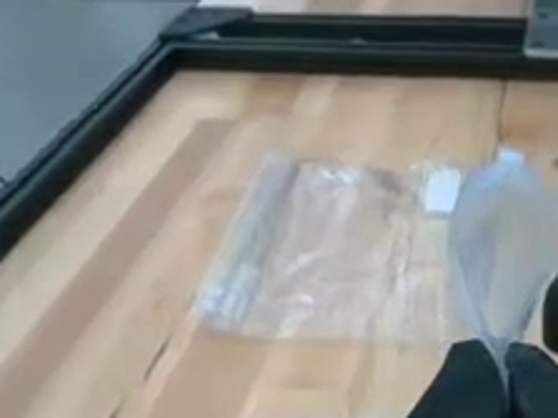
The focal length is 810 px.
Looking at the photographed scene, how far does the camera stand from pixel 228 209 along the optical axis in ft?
1.685

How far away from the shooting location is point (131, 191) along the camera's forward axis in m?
0.548

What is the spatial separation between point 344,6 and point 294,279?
373 millimetres

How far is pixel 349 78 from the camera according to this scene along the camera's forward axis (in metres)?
0.637

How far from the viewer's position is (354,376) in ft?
1.242

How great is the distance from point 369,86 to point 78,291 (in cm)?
27.0

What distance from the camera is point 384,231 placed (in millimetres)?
467

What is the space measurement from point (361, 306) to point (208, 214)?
0.441ft

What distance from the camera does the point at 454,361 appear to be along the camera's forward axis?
0.096m

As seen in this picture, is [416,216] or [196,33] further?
[196,33]

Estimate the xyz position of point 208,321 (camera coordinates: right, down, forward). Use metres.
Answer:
(-0.034, 0.058, 0.429)

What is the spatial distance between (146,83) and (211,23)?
93 mm

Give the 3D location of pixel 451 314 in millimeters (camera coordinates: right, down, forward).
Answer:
(88, 53, 402)

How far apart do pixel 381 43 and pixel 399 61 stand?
3.2 centimetres

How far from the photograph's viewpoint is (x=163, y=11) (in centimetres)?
287.4

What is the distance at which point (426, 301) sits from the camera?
412 mm

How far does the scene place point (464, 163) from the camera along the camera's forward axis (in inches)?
20.13

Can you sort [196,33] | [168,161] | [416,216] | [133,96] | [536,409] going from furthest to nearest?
[196,33] → [133,96] → [168,161] → [416,216] → [536,409]

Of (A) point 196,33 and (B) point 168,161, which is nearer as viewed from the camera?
(B) point 168,161

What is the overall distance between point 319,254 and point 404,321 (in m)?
0.076

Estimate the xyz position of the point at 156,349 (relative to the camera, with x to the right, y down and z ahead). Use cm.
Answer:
(-5.9, 7.1, 42.0)

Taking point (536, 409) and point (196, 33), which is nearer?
point (536, 409)

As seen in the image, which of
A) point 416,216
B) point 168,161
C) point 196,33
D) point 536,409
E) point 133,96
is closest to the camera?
point 536,409
